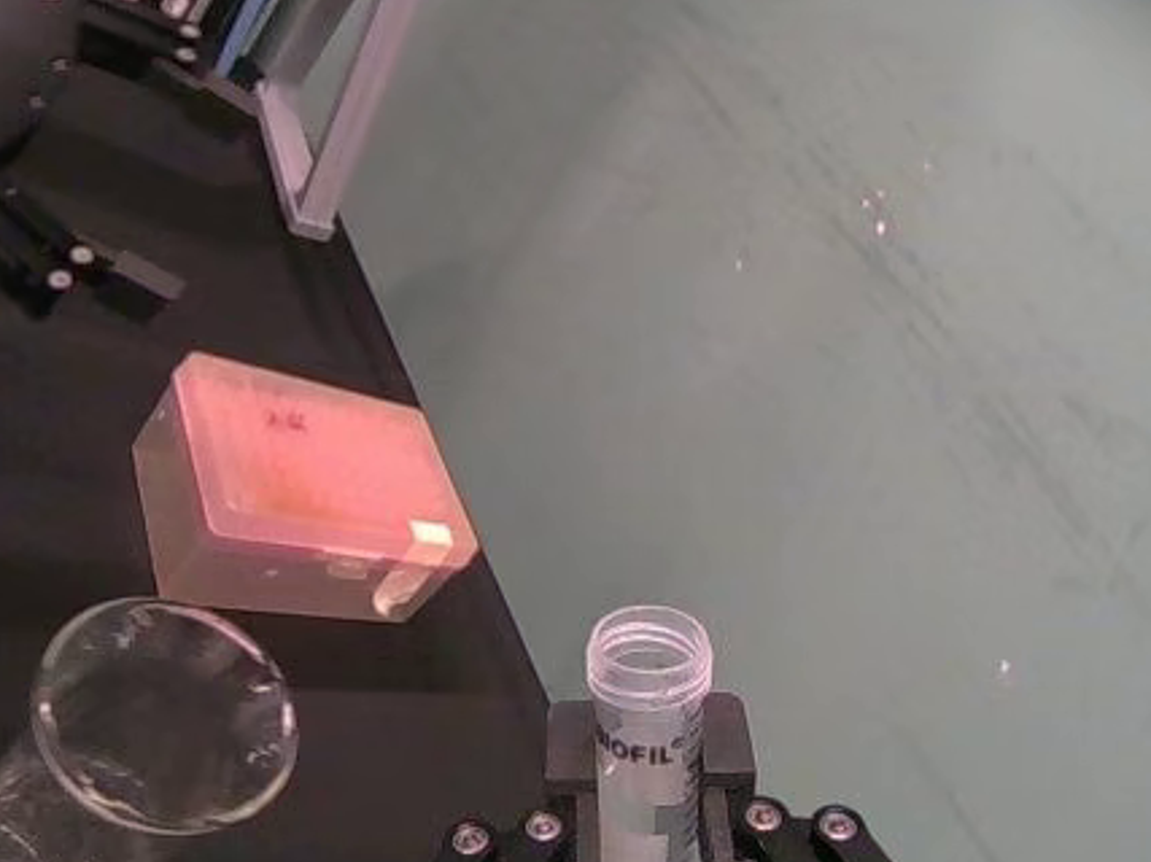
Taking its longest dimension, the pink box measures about 5.4 inches.
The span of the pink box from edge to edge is 3.6 inches.
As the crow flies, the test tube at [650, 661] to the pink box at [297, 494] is 10.5 inches.
